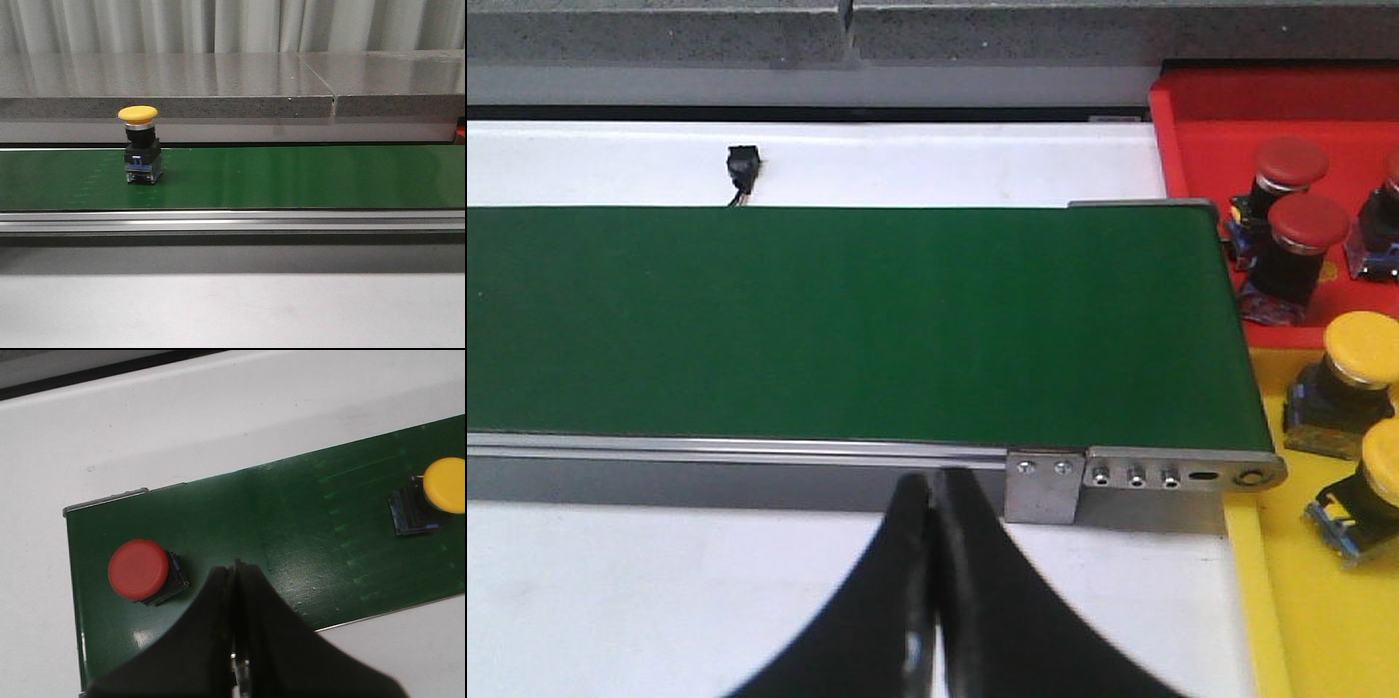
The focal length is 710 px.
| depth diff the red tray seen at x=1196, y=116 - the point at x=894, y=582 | 18 inches |
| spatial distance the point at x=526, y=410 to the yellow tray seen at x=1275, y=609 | 13 inches |
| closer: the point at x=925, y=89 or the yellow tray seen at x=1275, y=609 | The yellow tray seen at x=1275, y=609 |
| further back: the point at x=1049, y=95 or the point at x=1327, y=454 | The point at x=1049, y=95 |
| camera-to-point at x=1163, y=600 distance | 13 inches |
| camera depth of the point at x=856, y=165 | 21 inches |
